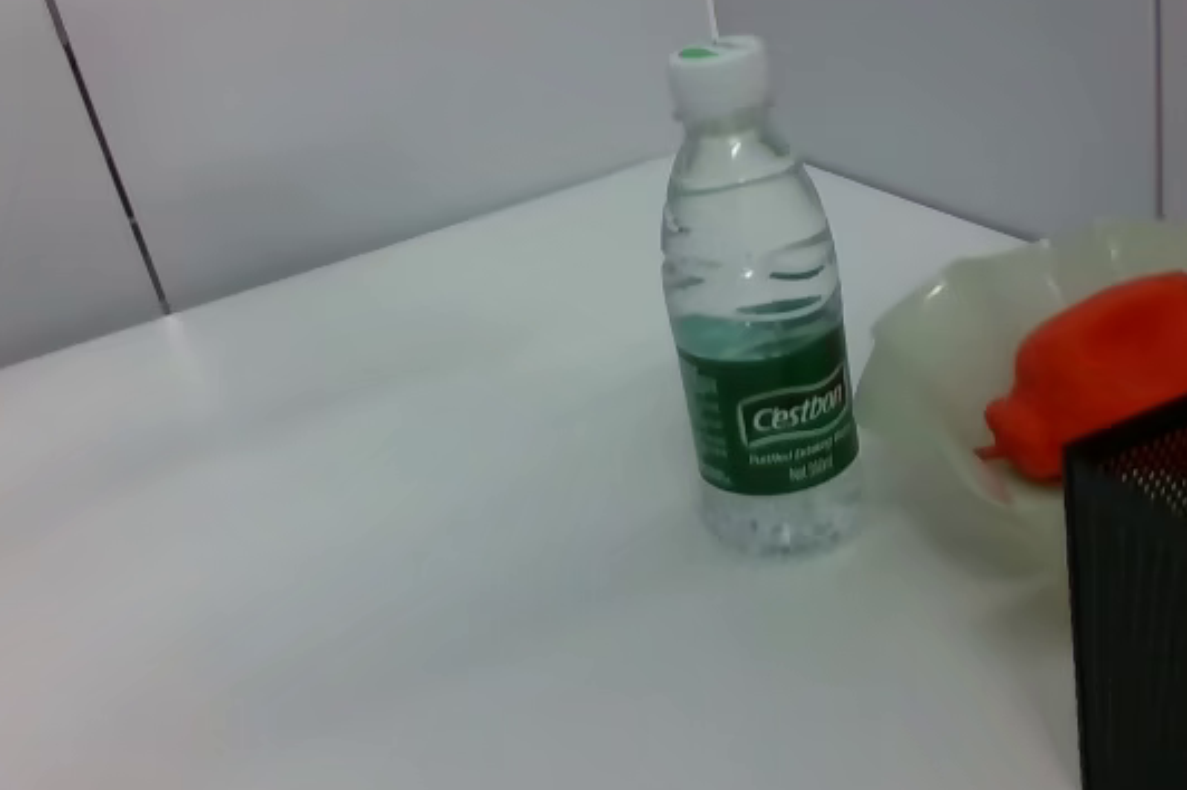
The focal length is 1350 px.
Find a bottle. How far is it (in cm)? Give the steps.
Location: (748, 246)
Edge pixels: (717, 41), (790, 552)
Size in the image = sqrt((790 - 717)**2 + (552 - 41)**2) = 516 px
True size ~ 18.0 cm
Depth = focal length * true size / size in the image = 1350 * 18.0 / 516 = 47.1 cm
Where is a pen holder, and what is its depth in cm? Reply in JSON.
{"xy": [1174, 688], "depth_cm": 31.1}
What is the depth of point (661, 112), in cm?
94.9
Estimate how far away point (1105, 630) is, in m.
0.33
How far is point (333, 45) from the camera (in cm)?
84.2
